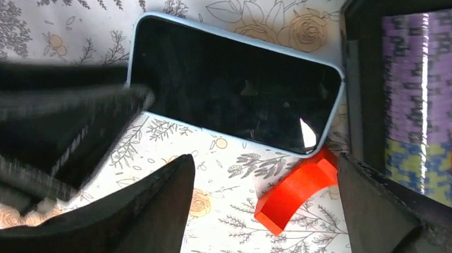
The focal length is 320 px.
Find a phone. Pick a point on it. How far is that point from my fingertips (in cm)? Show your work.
Where the fingertips would meet: pixel (264, 159), depth ≈ 14.9 cm
Phone: pixel (244, 88), depth ≈ 23.1 cm
Forward = object depth - fingertip depth = 23.1 - 14.9 = 8.2 cm
Right of the fingertips ≈ -1.5 cm
Down from the fingertips ≈ -4.1 cm
Distance = √(forward² + right² + down²) = √(8.2² + (-1.5)² + (-4.1)²) = 9.3 cm
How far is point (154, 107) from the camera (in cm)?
24.4
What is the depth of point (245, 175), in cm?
26.8
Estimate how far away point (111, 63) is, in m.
0.248
